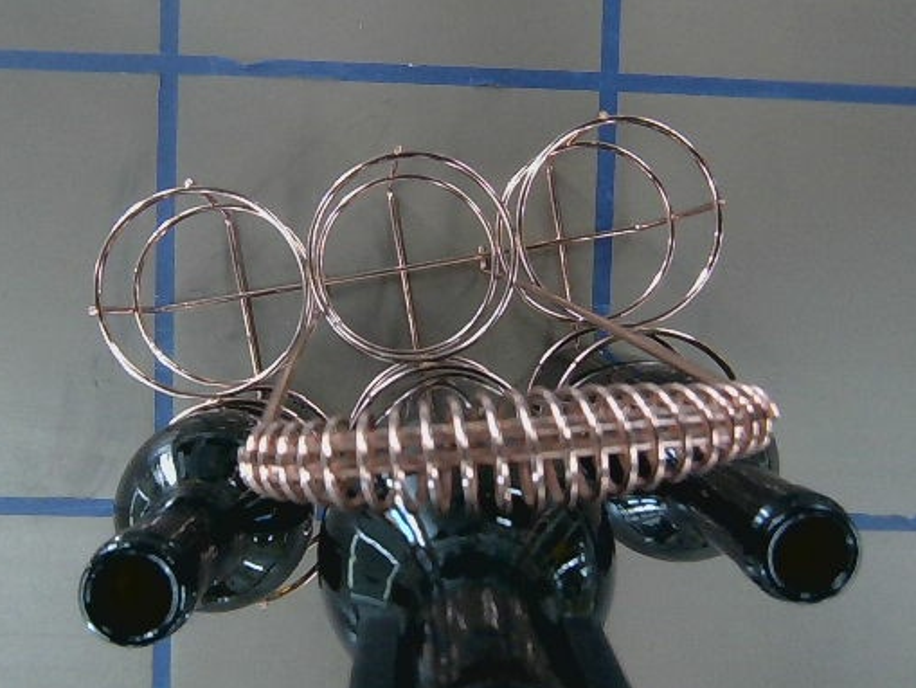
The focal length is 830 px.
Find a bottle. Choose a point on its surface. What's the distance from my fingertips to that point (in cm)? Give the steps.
Where the fingertips would meet: at (479, 667), depth ≈ 16.0 cm
Bottle: at (206, 544), depth ≈ 22.4 cm
Forward = object depth - fingertip depth = 22.4 - 16.0 = 6.4 cm
Right of the fingertips ≈ -6.9 cm
Down from the fingertips ≈ -0.9 cm
Distance = √(forward² + right² + down²) = √(6.4² + (-6.9)² + (-0.9)²) = 9.5 cm
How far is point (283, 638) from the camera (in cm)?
46.4
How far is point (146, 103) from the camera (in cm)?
44.1
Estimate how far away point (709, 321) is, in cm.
46.2
